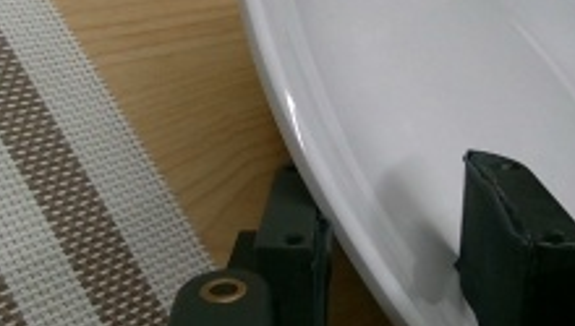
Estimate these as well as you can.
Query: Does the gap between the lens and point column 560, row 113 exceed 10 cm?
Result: yes
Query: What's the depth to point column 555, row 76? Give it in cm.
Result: approx. 21.7 cm
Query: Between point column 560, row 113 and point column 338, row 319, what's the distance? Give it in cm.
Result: approx. 13.0 cm
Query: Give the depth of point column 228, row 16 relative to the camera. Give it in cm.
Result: approx. 17.2 cm
